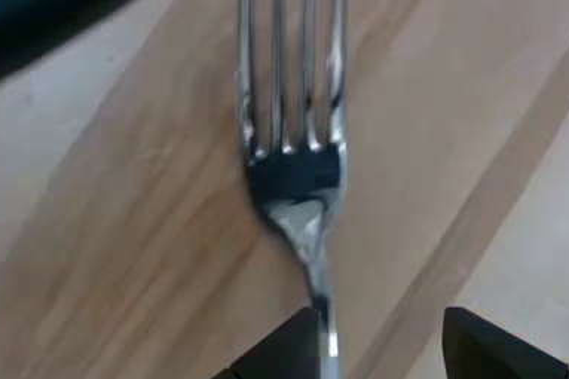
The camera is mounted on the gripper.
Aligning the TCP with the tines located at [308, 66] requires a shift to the left.
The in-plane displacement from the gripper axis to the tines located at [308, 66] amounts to 2 cm to the left and 6 cm up.
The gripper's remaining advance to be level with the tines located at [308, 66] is 4 cm.
